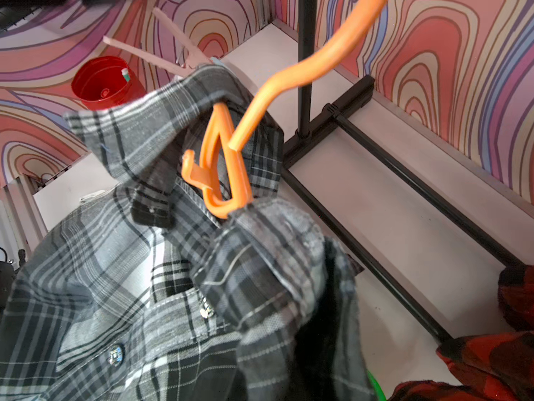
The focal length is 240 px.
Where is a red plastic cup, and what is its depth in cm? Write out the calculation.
Position in the image: (101, 87)
Endpoints: (73, 92), (133, 73)
Size in pixels = sqrt((133 - 73)**2 + (92 - 73)**2) = 63 px
Physical size ~ 11.0 cm
Depth = focal length * physical size / size in pixels = 240 * 11.0 / 63 = 41.9 cm
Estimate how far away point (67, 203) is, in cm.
51.6
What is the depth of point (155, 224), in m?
0.148
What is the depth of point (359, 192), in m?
0.459
